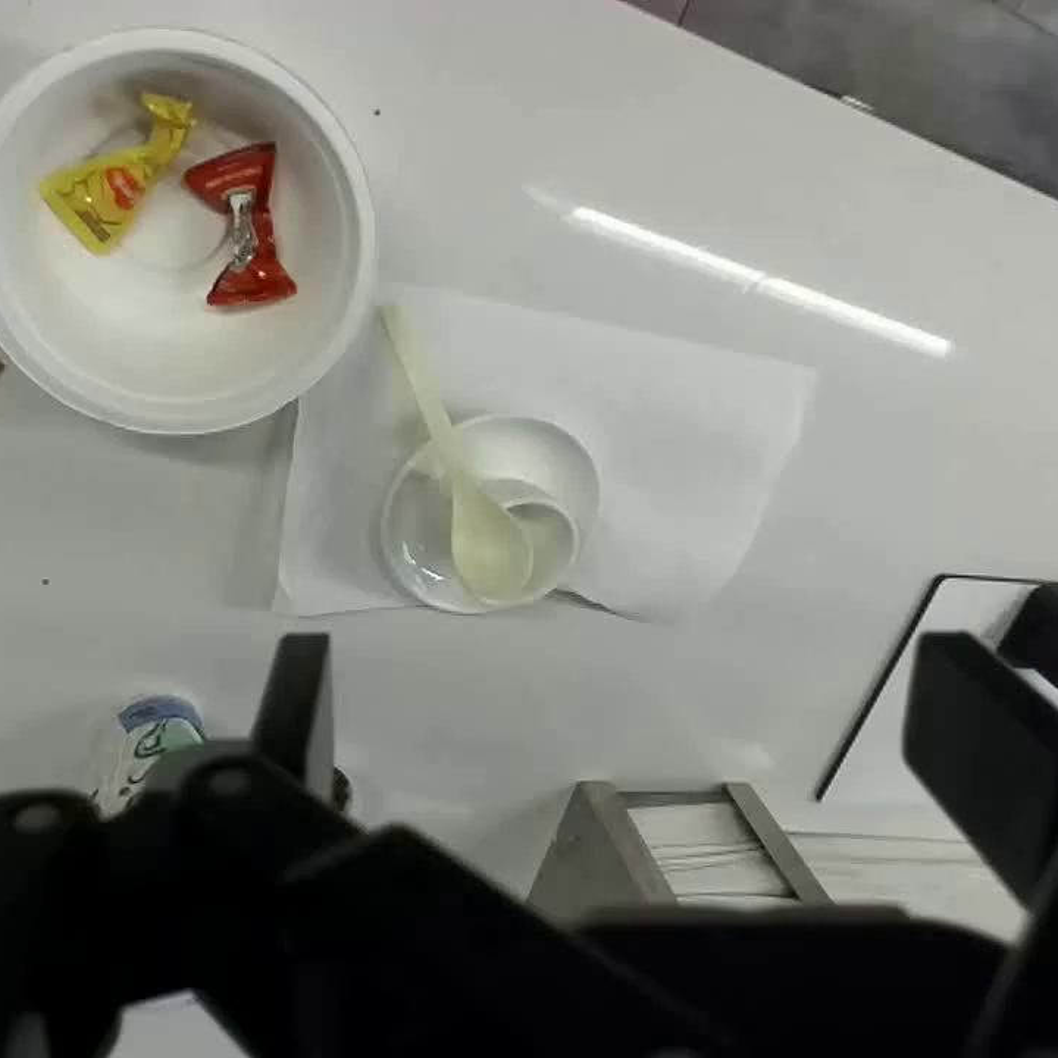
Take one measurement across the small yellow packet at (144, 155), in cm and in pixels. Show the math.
Actual size: about 6.8 cm
Edges: (64, 225), (194, 113)
Size in pixels = sqrt((194 - 64)^2 + (225 - 113)^2) = 172 px
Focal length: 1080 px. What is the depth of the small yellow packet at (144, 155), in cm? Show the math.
Depth = focal length * actual size / size in pixels = 1080 * 6.8 / 172 = 42.7 cm
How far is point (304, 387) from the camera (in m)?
0.459
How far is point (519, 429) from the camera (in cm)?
53.3
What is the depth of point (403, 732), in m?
0.653
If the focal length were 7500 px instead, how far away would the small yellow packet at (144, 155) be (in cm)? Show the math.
Depth = focal length * actual size / size in pixels = 7500 * 6.8 / 172 = 296.5 cm
